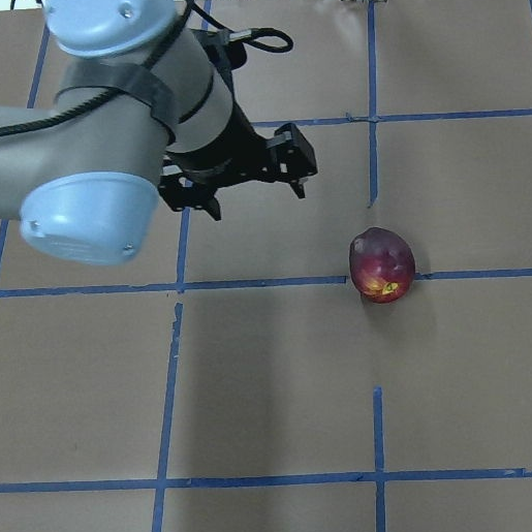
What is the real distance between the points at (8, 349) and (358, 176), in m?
0.483
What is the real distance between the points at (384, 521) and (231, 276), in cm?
34.7
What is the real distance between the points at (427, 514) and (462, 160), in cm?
45.1
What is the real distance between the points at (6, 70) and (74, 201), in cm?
75.4
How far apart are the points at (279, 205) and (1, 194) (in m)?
0.499
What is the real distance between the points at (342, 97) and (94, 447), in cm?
55.4
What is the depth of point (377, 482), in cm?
77.9
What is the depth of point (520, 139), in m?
0.951
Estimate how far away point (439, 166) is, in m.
0.943
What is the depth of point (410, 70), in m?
1.014
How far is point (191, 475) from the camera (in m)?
0.797
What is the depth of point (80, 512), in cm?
78.5
